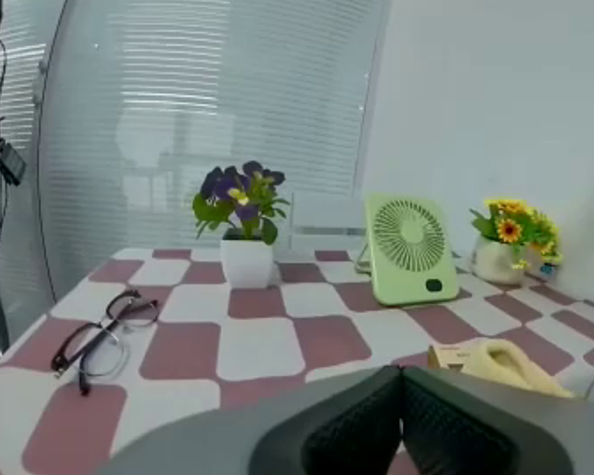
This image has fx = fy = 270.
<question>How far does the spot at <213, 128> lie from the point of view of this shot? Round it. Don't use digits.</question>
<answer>Thirty-three inches</answer>
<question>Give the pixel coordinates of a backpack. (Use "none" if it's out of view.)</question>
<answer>none</answer>
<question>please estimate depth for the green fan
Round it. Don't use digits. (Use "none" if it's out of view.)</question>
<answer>Thirteen inches</answer>
